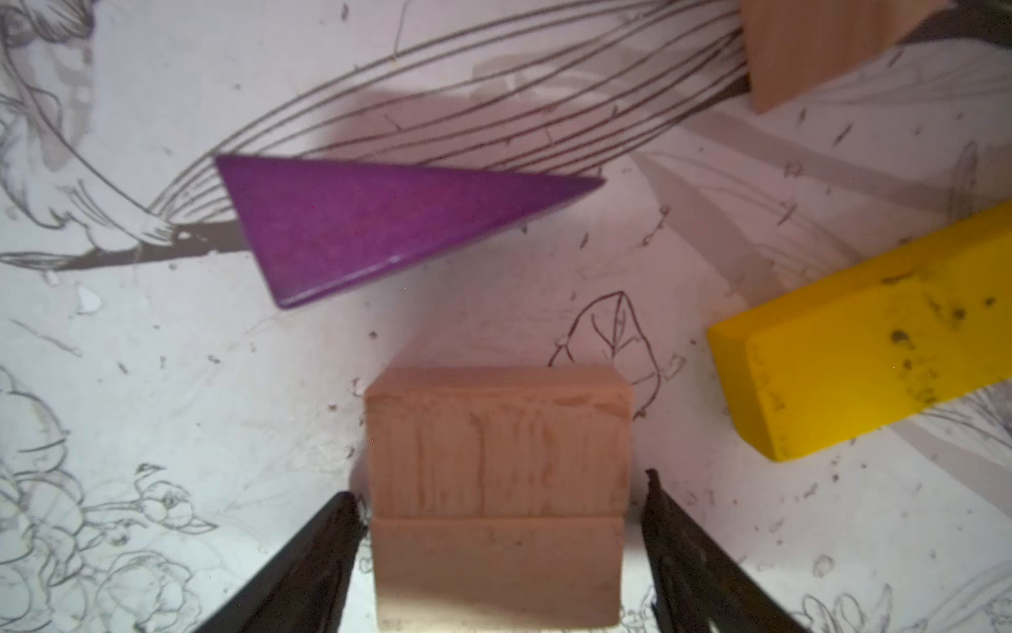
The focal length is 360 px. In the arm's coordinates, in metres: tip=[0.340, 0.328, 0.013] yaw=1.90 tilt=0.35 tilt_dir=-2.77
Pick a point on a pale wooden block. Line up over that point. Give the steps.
Pale wooden block: pixel (465, 574)
Going straight down, the gripper lands at: (500, 513)
Gap right in the image: about -0.009 m
Gap up in the image: about -0.008 m
Image right, in the arm's axes = (cos(yaw), sin(yaw)) = (cos(1.90), sin(1.90)) = (-0.323, 0.946)
Image up, in the arm's axes = (-sin(yaw), cos(yaw)) = (-0.946, -0.323)
Move = gap right * image right + gap up * image up = -0.009 * (-0.323, 0.946) + (-0.008) * (-0.946, -0.323) = (0.010, -0.006) m
New position = tip + move = (0.340, 0.328) + (0.010, -0.006) = (0.350, 0.322) m
Length of the move = sqrt(0.010^2 + (-0.006)^2) = 0.012 m
Lined up already (within 0.02 m)? 0.012 < 0.02, so yes
